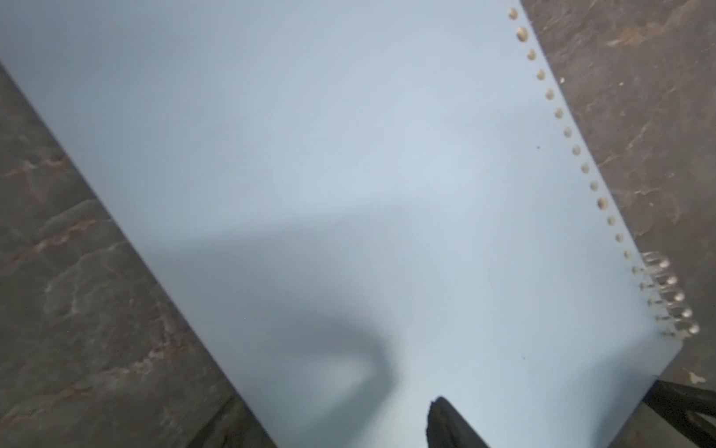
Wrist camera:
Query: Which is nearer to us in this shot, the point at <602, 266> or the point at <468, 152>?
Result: The point at <468, 152>.
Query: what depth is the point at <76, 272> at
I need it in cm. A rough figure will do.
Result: 8 centimeters.
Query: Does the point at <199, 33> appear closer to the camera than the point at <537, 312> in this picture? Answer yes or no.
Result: Yes.
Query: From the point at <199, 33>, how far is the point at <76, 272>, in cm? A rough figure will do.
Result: 8 centimeters.
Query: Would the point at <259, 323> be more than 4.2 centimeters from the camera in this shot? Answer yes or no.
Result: Yes.
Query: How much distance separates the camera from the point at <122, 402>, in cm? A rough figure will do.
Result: 8 centimeters.
